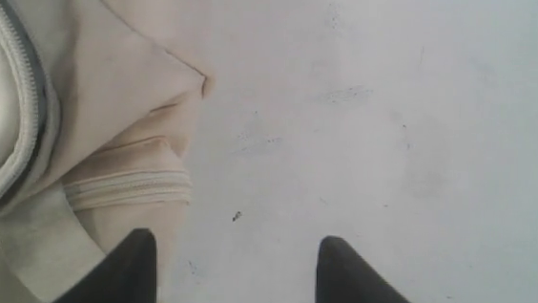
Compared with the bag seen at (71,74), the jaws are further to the right in the image.
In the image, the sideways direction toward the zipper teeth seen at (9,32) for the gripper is left.
